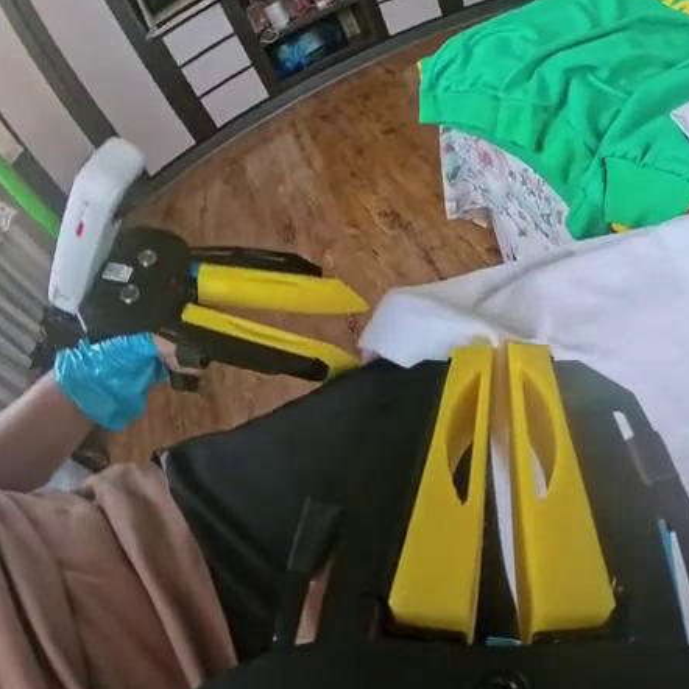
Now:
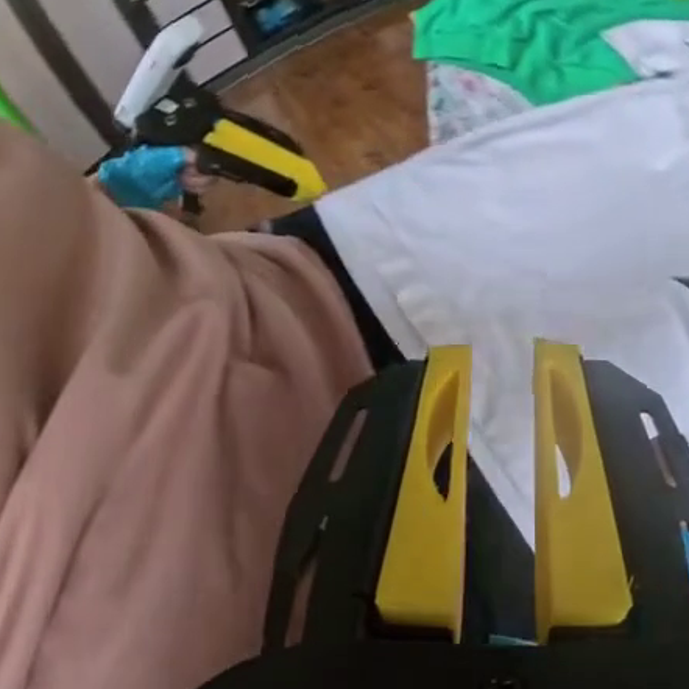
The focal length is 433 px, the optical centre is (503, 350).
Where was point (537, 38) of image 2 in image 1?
[569, 106]
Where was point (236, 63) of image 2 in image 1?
[257, 103]
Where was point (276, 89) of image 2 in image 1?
[297, 131]
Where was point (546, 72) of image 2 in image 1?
[585, 163]
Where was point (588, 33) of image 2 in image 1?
[648, 107]
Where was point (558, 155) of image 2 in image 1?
[603, 349]
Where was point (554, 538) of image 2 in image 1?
moved
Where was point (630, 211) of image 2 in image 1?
out of view
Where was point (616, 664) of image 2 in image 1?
on the gripper
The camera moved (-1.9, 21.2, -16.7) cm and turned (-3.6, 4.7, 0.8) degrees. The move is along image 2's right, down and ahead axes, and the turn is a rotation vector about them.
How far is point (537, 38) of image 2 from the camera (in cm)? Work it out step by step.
Same point in image 1: (569, 106)
Lens distortion: too large to triangulate
Depth by eye ≈ 68.0 cm
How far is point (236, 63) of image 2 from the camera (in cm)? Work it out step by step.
Same point in image 1: (257, 103)
Lens distortion: too large to triangulate
Depth by eye ≈ 240.8 cm
